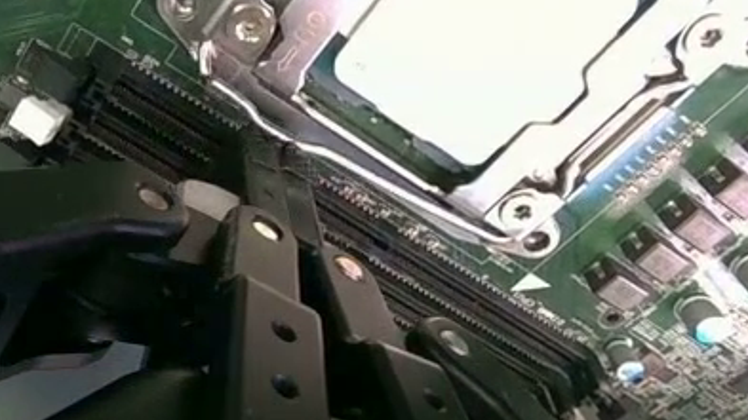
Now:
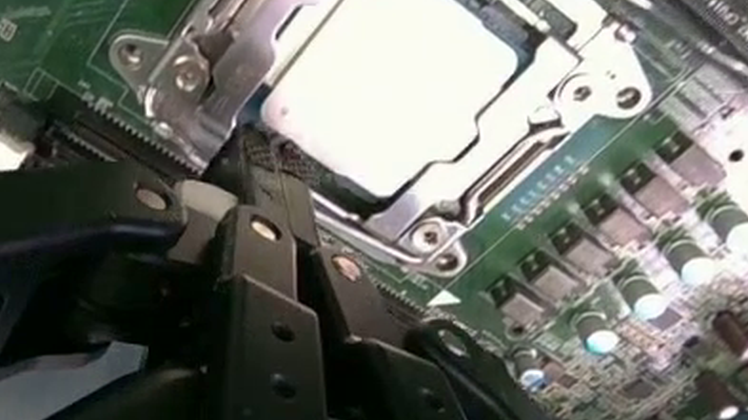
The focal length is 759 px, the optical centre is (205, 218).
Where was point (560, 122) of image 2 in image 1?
[681, 74]
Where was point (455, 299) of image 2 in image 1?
[544, 283]
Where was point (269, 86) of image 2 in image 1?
[344, 36]
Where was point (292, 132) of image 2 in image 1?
[367, 91]
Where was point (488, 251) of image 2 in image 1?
[584, 228]
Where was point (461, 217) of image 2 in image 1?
[557, 188]
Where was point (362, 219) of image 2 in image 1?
[444, 192]
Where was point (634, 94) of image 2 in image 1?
out of view
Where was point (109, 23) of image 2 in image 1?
out of view
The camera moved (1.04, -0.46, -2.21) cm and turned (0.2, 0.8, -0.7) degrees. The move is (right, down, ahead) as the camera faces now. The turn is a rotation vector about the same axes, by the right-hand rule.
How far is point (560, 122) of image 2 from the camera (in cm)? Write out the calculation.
Same point in image 1: (681, 74)
Lens distortion: small
Corrected for the turn = (681, 74) rotated by (-0.2, -0.8, 0.7) degrees = (668, 84)
Parallax in x = 668 - 560 = 108 px
Pixels from centre = 668 - 205 = 463 px
Depth = (focal length × move right - pixels from centre × move ahead) / parallax = (759 × 1.04 - 463 × (-2.21)) / 108 = (789.36 - (-1023.23)) / 108 = 1812.59 / 108 = 16.8 cm
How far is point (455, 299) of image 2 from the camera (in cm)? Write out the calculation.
Same point in image 1: (544, 283)
Lens distortion: small
Corrected for the turn = (544, 283) rotated by (-0.2, -0.8, 0.7) degrees = (531, 289)
Parallax in x = 531 - 455 = 76 px
Pixels from centre = 531 - 205 = 326 px
Depth = (focal length × move right - pixels from centre × move ahead) / parallax = (759 × 1.04 - 326 × (-2.21)) / 76 = (789.36 - (-720.46)) / 76 = 1509.82 / 76 = 19.9 cm
